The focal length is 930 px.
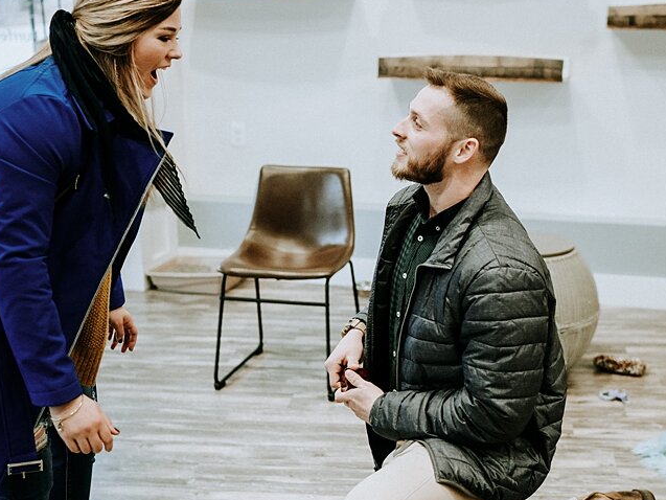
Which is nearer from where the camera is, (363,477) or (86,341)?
(86,341)

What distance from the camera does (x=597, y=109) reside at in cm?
451

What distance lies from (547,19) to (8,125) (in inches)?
136

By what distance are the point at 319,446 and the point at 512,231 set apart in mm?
1574

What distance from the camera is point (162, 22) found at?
1.67 metres

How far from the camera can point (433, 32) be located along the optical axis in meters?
4.67

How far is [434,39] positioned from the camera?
4.67 metres

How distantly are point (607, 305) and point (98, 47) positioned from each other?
3.48 meters

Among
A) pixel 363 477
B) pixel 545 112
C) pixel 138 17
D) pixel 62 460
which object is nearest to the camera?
pixel 138 17

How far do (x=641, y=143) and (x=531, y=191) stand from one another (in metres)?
0.59

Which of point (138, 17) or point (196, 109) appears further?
point (196, 109)

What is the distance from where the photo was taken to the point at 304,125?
16.3ft

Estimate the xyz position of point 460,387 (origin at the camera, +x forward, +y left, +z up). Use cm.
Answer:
(173, -24, -26)

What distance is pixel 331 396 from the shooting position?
3.44 meters

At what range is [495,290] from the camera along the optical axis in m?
1.64

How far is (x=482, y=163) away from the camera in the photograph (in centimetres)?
179

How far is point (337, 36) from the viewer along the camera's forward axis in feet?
15.8

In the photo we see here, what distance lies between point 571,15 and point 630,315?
1.49 meters

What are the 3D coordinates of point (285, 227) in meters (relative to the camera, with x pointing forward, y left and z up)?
(3.90, 0.19, 0.09)

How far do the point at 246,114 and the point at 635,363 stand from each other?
2.48 meters

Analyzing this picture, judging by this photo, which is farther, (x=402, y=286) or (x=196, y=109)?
(x=196, y=109)

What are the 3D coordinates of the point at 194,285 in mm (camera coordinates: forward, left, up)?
(4785, 697, -178)

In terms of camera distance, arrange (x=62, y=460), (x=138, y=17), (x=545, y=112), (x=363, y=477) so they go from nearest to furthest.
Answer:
1. (x=138, y=17)
2. (x=62, y=460)
3. (x=363, y=477)
4. (x=545, y=112)
